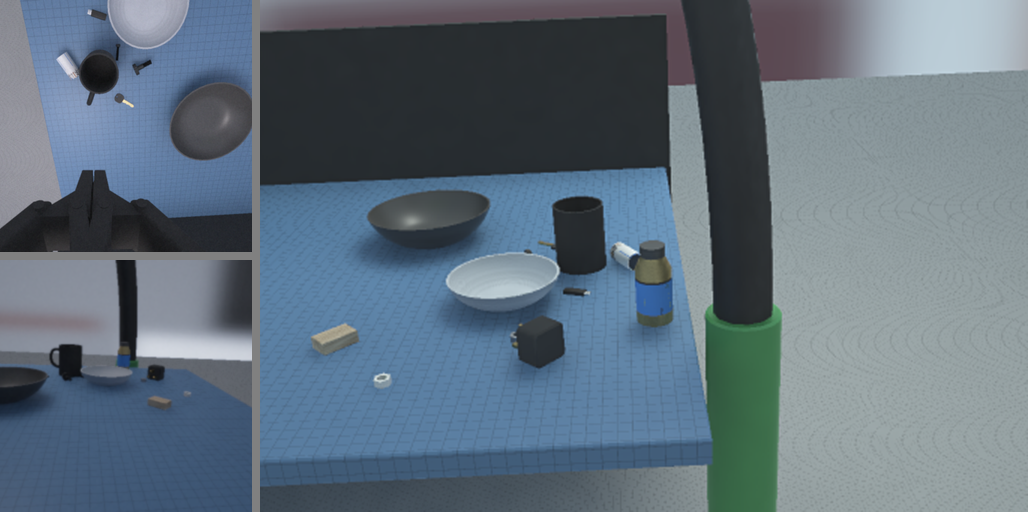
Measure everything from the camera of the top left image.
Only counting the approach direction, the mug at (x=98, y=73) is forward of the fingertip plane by 37 centimeters.
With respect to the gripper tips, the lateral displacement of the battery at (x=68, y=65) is 7 centimeters left.
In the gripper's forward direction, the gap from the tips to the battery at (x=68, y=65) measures 35 centimeters.
